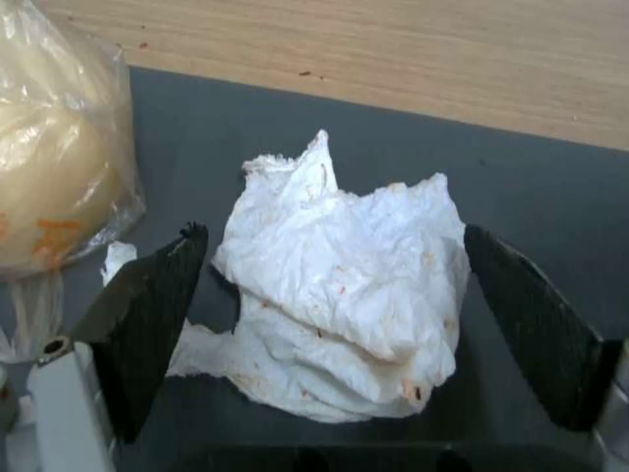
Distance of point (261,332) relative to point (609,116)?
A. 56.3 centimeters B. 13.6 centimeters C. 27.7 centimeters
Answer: C.
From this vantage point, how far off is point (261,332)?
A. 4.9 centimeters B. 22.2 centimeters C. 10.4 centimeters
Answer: C.
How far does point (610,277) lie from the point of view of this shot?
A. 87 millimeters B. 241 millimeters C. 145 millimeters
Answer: C.
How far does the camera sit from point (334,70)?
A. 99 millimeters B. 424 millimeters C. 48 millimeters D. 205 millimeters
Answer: D.
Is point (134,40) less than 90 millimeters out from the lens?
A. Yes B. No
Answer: B.
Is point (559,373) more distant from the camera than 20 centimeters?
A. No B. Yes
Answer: A.
